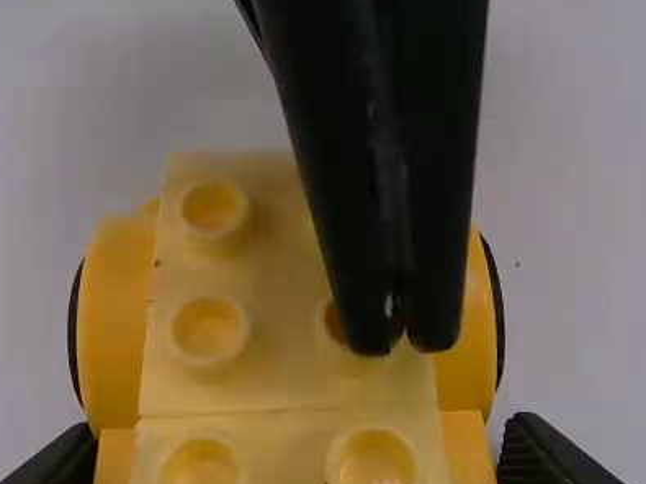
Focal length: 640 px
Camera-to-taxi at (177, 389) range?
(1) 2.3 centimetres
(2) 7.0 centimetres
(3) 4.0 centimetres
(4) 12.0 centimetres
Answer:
2
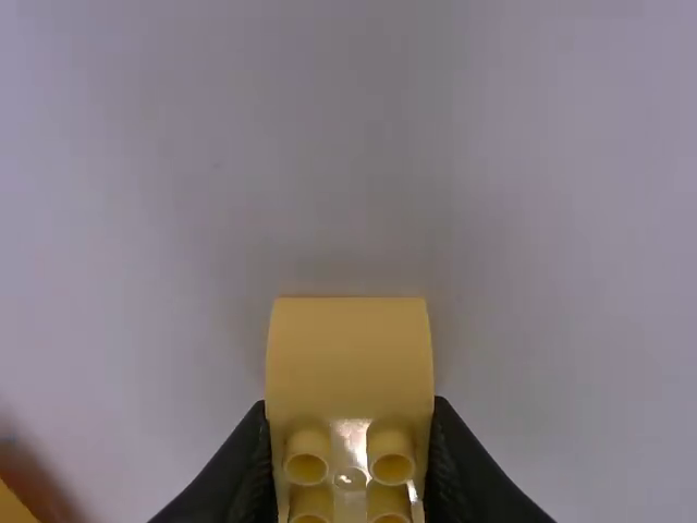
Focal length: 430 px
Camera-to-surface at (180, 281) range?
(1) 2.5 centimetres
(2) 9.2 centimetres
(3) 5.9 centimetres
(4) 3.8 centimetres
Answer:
2
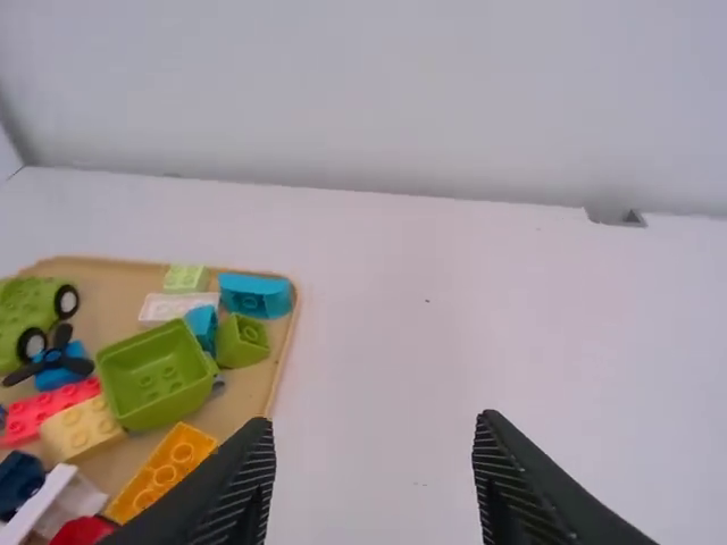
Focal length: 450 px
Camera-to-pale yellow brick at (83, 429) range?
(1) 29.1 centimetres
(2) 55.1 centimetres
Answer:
1
